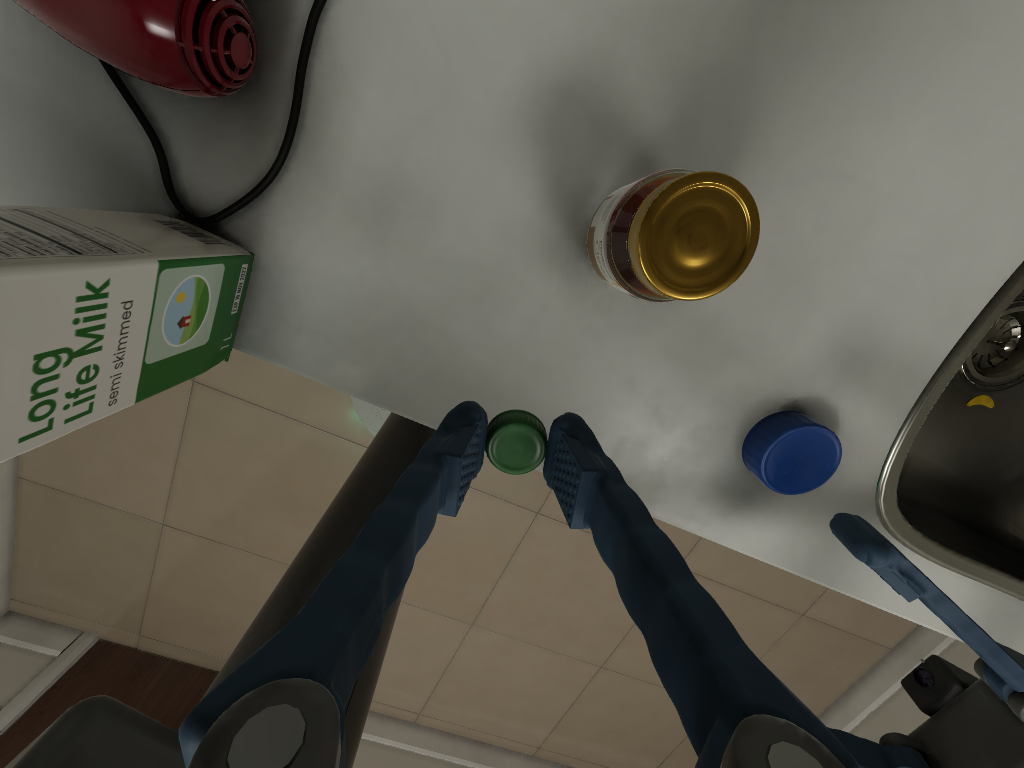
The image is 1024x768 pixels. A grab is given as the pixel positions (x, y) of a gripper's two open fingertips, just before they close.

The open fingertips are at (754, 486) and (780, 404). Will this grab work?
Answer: Yes

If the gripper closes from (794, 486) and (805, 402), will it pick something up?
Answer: Yes

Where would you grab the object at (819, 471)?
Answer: [[745, 483], [824, 409]]

